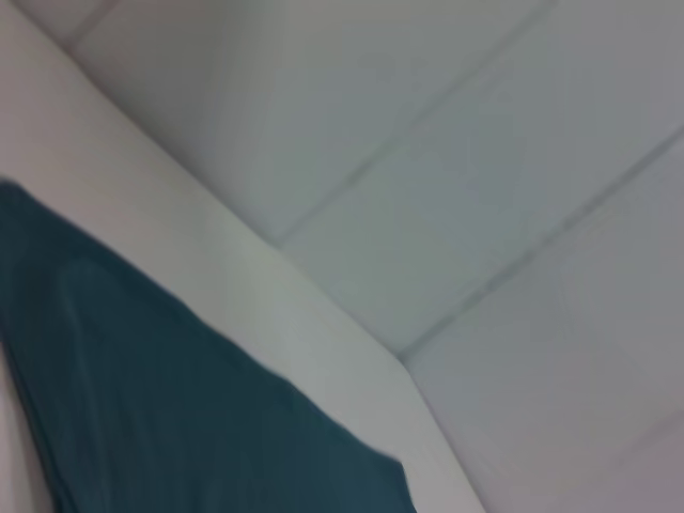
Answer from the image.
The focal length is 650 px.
[request] What depth would a depth sensor at the camera report for the shirt at pixel (161, 406)?
[reply] 436 mm
[request] How far apart are the shirt at pixel (161, 406) and the spot at (363, 372) in real space, point to point?
[reply] 558 mm
[request] Give me the depth of the spot at (363, 372).
[reply] 967 mm
